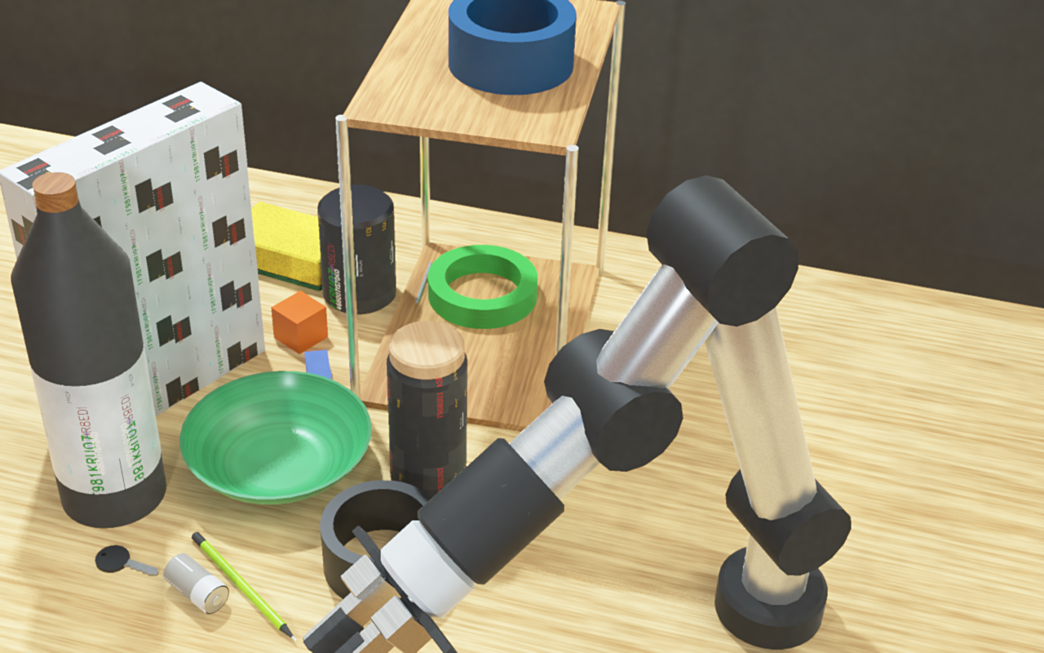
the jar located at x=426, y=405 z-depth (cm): 119
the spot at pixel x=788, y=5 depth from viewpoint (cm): 153
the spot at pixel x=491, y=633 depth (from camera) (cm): 115
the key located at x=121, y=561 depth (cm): 119
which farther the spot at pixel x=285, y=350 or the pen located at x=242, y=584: spot at pixel x=285, y=350
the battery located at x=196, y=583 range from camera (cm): 115
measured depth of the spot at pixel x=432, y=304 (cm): 146
